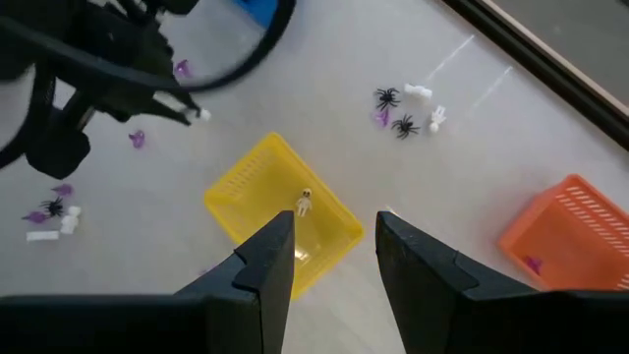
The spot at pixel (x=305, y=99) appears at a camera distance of 0.418 metres.
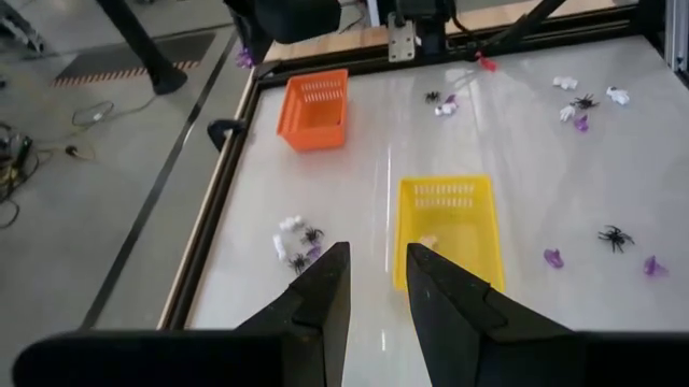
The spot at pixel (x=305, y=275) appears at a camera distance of 0.081 metres.
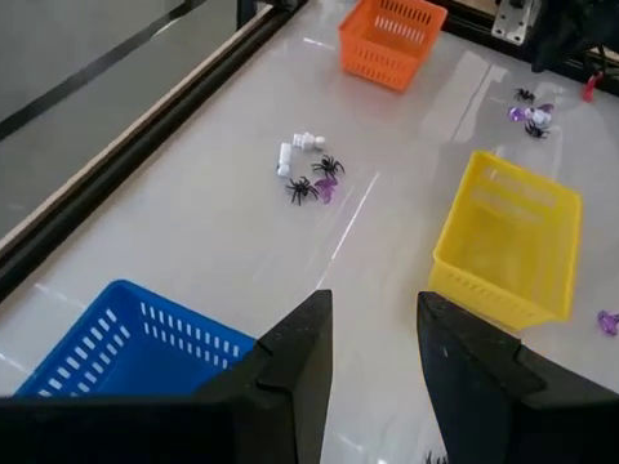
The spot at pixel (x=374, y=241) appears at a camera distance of 0.394 metres.
